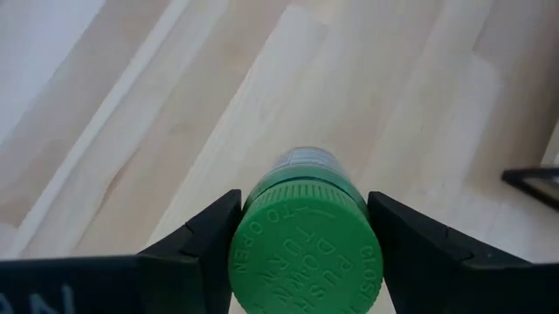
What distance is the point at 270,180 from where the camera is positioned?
0.331ft

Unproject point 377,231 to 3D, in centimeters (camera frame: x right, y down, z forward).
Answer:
(3.4, 2.6, 10.0)

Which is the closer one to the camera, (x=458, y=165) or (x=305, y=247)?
(x=305, y=247)

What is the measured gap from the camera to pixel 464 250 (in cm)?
6.4

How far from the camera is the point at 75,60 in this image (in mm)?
248

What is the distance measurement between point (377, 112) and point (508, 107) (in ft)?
0.51

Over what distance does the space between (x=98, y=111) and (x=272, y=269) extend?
240 mm

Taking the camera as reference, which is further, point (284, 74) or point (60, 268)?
point (284, 74)

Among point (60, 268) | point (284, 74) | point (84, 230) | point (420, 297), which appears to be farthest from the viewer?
point (284, 74)

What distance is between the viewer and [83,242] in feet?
0.74

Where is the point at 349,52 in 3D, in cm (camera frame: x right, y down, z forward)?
(6.9, -10.9, 28.8)

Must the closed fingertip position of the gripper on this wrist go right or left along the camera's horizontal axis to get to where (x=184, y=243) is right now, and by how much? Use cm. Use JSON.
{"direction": "left", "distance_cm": 3.3}

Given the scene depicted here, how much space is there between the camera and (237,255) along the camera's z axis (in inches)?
3.13

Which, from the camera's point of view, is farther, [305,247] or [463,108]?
[463,108]

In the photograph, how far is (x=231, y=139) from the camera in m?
0.26

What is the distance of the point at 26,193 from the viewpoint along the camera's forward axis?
0.23 m

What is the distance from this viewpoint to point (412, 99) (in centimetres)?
29.0

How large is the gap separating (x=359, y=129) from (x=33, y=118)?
28.8 centimetres

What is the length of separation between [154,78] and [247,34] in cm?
9.8

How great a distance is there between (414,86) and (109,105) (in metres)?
0.29

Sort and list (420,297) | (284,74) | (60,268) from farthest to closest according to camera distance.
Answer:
(284,74) → (420,297) → (60,268)

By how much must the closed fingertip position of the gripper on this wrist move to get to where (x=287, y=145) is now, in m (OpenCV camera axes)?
(-0.005, -0.032, 0.154)

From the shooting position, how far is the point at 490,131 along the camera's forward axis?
0.975 feet

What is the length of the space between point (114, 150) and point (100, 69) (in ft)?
0.25

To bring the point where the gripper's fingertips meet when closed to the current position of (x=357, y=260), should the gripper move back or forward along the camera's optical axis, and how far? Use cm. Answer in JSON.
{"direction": "back", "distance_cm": 3.2}

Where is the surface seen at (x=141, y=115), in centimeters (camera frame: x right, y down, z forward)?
(-12.4, -3.9, 24.9)

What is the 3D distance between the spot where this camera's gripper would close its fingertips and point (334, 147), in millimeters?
169
